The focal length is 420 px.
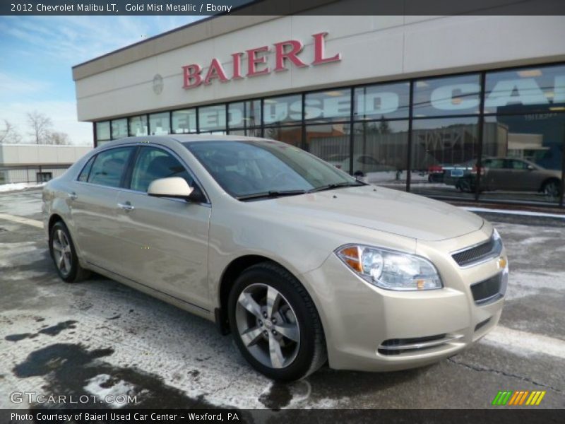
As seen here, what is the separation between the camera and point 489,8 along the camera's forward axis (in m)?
9.16

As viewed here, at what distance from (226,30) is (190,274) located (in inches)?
488

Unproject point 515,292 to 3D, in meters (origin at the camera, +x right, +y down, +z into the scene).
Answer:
(2.36, 0.81, 4.30)

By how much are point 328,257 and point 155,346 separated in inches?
65.8

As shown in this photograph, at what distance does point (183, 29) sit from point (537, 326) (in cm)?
1503

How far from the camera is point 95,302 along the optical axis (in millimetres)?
4160

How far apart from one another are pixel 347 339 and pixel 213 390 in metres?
0.92

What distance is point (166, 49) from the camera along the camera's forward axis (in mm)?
16016

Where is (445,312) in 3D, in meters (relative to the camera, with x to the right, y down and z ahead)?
(0.87, 0.54, 2.28)

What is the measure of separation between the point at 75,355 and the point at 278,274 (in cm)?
172

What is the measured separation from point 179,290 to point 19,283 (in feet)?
9.25

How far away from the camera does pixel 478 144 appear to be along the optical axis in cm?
1056

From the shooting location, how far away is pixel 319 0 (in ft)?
37.4

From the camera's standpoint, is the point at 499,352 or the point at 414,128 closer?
the point at 499,352

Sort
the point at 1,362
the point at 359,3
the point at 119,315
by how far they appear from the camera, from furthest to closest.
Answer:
the point at 359,3 → the point at 119,315 → the point at 1,362

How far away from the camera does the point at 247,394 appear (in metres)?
2.57

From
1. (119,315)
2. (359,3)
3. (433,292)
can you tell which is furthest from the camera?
(359,3)

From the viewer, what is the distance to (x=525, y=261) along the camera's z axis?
550 centimetres

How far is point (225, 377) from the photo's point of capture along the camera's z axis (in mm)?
2770

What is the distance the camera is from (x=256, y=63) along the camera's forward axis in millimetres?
13133

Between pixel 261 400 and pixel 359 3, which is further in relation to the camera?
pixel 359 3

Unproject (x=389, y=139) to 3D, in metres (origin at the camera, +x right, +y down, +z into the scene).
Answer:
(2.99, -2.02, 11.84)

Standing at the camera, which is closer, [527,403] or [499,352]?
[527,403]
